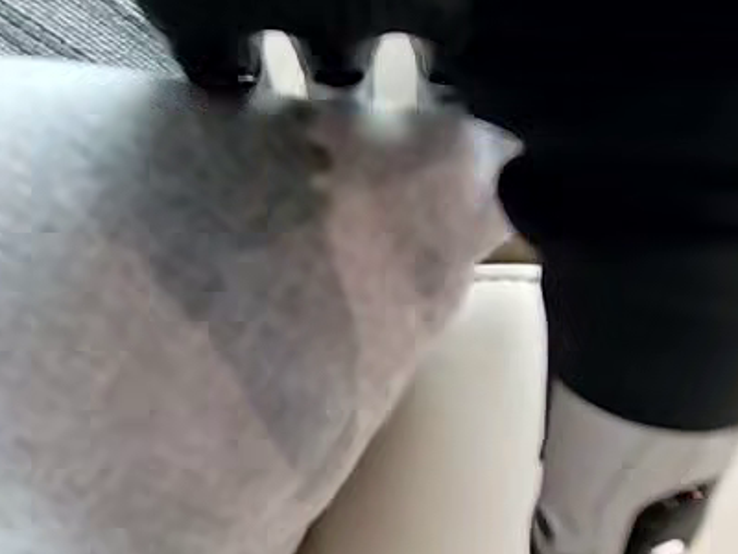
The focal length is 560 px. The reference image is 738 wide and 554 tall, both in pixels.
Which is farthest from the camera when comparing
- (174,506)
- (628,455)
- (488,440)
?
(488,440)

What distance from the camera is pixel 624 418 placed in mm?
63

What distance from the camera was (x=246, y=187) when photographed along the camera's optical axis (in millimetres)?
101

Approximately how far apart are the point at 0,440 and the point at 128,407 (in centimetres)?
1.6

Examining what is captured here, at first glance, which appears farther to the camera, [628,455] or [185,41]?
[185,41]

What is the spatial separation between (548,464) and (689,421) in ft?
0.07

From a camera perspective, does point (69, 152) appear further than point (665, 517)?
Yes

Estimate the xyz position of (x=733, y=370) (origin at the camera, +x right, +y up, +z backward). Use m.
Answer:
(0.039, -0.010, -0.057)

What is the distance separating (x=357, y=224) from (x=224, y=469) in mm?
49

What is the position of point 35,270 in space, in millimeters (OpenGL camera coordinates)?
(-49, 1, -87)

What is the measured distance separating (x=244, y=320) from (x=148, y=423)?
0.072 feet

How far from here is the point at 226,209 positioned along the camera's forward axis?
0.326 feet

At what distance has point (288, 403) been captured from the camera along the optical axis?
0.10 meters

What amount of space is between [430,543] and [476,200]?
0.08m

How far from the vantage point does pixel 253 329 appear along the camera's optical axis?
0.10 m

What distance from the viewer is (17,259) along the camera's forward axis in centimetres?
8.7

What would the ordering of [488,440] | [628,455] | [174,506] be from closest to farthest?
[628,455] < [174,506] < [488,440]

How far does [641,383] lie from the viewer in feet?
0.20

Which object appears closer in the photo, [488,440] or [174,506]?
[174,506]

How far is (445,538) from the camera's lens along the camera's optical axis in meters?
0.12

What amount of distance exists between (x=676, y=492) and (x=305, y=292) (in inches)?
2.58

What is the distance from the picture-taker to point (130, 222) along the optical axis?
0.309ft

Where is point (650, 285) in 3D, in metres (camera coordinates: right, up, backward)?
(0.029, -0.001, -0.056)
